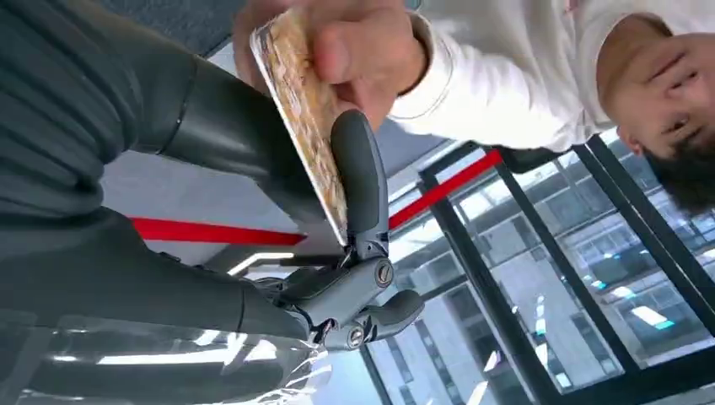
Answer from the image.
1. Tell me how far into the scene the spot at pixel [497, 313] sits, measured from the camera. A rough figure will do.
3.1 meters
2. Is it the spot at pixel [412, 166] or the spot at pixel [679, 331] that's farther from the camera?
the spot at pixel [412, 166]
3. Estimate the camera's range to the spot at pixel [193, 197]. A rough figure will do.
2.4 meters
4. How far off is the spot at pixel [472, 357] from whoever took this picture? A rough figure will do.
3.2 meters
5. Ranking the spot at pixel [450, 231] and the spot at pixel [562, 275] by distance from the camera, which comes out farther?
the spot at pixel [450, 231]
